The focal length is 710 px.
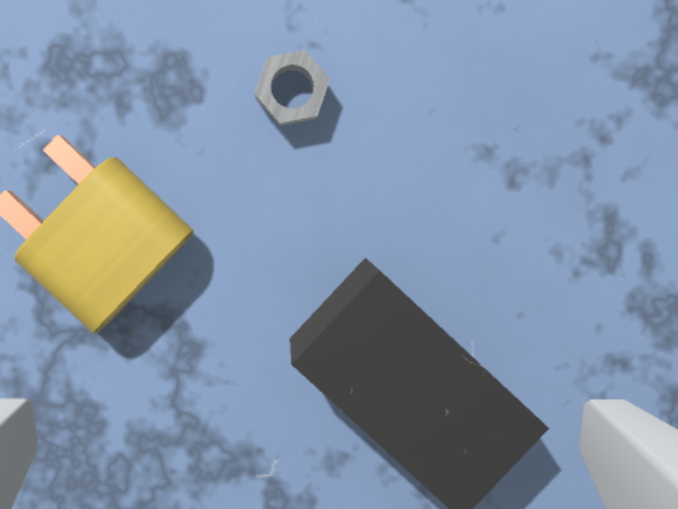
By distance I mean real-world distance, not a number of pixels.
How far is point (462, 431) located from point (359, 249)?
6.0 centimetres

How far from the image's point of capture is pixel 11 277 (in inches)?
8.24

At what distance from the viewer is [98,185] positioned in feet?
0.625

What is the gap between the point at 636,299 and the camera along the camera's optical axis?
22.6 cm

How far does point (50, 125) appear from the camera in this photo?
20.6cm

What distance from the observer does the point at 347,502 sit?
0.225 m

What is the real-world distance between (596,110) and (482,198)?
0.144 ft

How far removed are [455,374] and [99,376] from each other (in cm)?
10.7

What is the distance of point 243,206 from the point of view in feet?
0.699

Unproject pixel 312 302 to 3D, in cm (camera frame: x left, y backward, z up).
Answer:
(0.8, -21.8, -1.5)

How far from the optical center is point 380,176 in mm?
216

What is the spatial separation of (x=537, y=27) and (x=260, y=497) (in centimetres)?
16.7

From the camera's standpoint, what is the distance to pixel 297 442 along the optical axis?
222mm

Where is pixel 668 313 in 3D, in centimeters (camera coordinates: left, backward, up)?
(-10.2, -22.8, -1.8)
